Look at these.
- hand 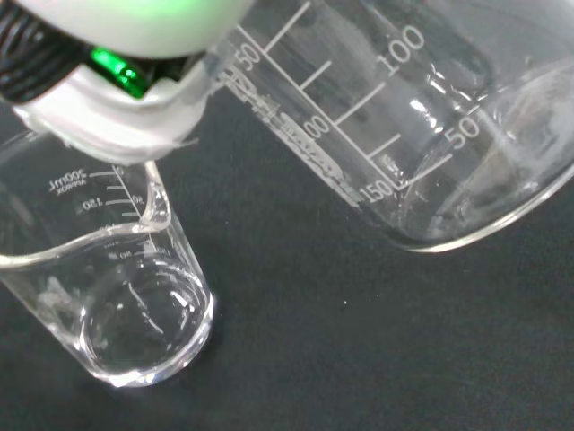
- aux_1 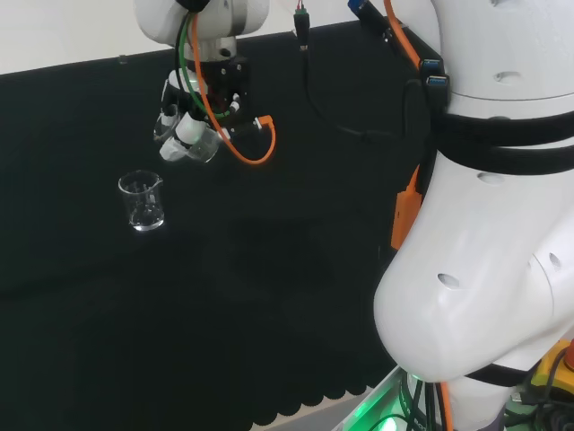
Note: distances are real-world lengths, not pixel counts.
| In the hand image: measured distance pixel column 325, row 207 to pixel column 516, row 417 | 13.5cm |
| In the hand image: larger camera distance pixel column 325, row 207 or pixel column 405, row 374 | pixel column 325, row 207 |
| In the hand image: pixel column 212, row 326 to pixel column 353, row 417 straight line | 7.6cm |
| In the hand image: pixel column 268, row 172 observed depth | 32.0cm |
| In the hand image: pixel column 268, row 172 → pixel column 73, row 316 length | 14.5cm |
